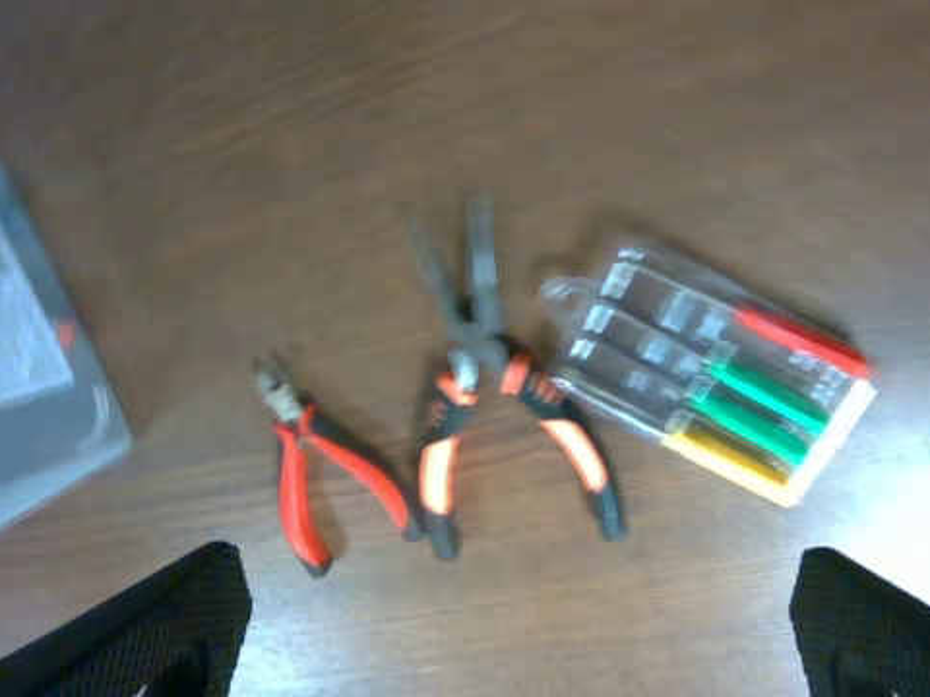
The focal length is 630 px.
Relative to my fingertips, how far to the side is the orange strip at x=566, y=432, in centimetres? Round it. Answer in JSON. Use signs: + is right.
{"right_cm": 2}

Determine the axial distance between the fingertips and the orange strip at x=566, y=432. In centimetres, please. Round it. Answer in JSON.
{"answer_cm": 16}

